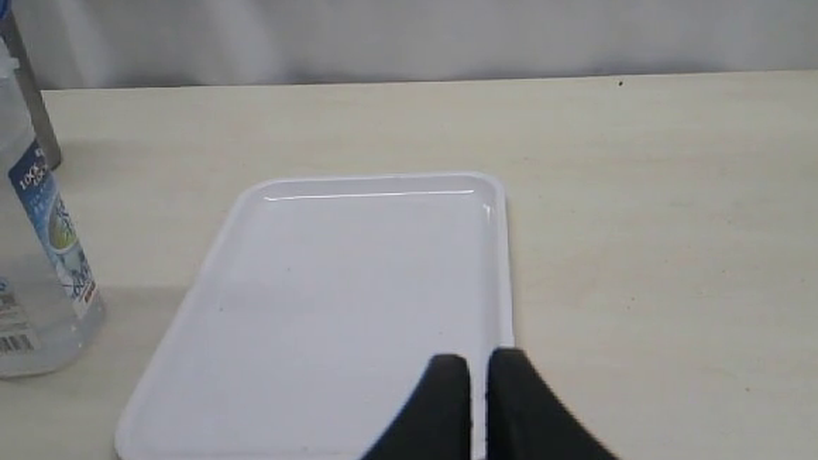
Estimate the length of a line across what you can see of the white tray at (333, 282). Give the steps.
Real size ≈ 19.4 cm
Opposite edges: (168, 330), (510, 317)
Size in the image = √((510 − 168)² + (330 − 317)²) = 342 px
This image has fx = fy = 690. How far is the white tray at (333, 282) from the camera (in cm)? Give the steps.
Distance = focal length × real size / size in the image = 690 × 19.4 / 342 = 39.1 cm
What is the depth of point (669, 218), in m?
0.482
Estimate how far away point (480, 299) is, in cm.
41.5
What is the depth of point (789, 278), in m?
0.424
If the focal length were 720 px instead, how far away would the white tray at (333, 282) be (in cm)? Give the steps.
Distance = focal length × real size / size in the image = 720 × 19.4 / 342 = 40.8 cm
